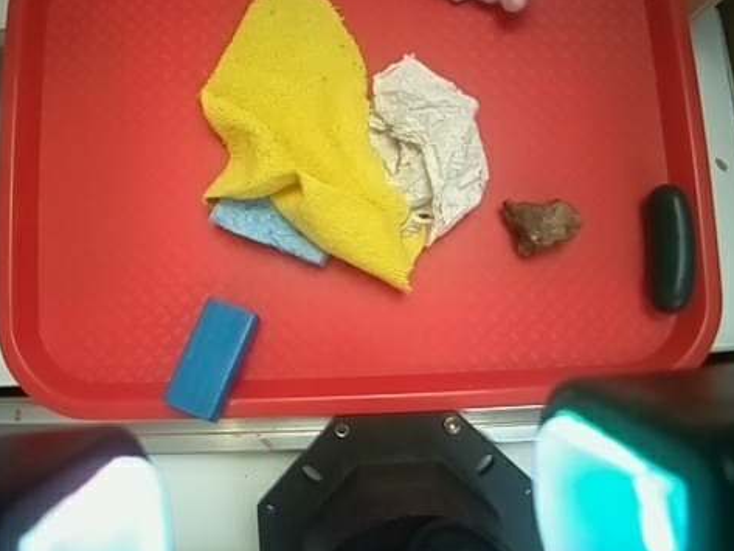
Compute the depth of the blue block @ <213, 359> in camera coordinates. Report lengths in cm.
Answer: Its depth is about 27.8 centimetres.
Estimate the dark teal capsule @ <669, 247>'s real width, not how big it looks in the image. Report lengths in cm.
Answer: I'd estimate 2.6 centimetres.
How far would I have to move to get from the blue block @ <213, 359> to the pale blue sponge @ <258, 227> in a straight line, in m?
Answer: roughly 0.078 metres
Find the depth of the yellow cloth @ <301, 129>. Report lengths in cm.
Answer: The yellow cloth @ <301, 129> sits about 29.2 centimetres away.
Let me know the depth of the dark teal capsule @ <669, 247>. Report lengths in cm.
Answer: The camera is 29.0 centimetres from the dark teal capsule @ <669, 247>.
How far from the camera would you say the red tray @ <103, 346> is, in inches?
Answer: Estimated at 11.5 inches.
